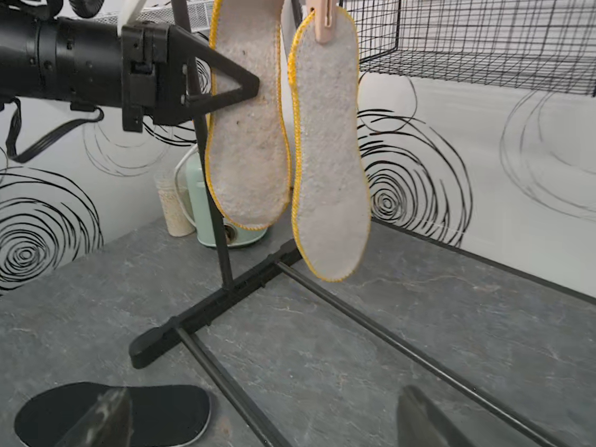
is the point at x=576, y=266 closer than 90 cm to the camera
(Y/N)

Y

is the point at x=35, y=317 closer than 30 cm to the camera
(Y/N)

N

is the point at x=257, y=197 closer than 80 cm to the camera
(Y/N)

Y

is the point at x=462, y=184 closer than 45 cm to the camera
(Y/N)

N

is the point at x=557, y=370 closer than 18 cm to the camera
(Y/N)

N

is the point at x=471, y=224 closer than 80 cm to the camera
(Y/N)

Y

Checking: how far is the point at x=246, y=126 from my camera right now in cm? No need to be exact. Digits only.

30

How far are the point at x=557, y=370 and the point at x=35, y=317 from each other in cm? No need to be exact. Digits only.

72

